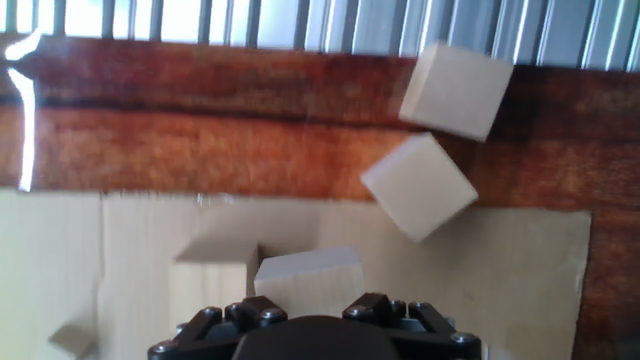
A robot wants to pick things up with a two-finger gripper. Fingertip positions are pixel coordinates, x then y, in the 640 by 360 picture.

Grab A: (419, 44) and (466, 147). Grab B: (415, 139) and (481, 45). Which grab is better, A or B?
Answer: A

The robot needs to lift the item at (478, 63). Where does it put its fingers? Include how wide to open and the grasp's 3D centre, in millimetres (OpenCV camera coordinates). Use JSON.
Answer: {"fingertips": [[397, 72], [502, 112]], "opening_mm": 90, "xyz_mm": [101, -66, 358]}

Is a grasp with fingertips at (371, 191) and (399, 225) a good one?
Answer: No

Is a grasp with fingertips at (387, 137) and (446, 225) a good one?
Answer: Yes

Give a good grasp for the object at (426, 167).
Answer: [[374, 217], [454, 152]]

